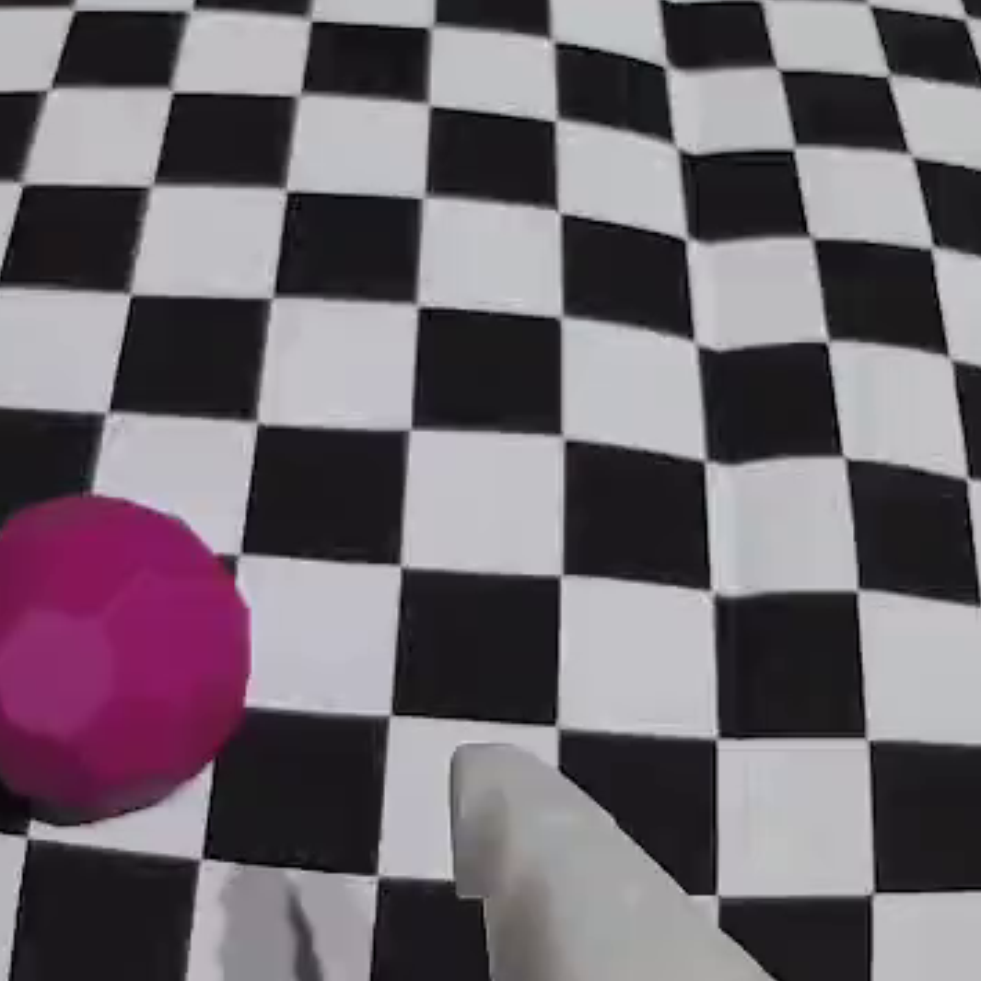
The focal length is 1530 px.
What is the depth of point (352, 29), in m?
0.24
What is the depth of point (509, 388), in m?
0.20
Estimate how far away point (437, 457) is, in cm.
19.7
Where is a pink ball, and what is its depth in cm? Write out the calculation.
Pixel: (98, 625)
Opposite edges: (0, 530), (190, 774)
Size in the image = √((190 - 0)² + (774 - 530)²) = 309 px
Physical size ≈ 3.2 cm
Distance from the camera = focal length · physical size / size in the image = 1530 · 3.2 / 309 = 15.8 cm
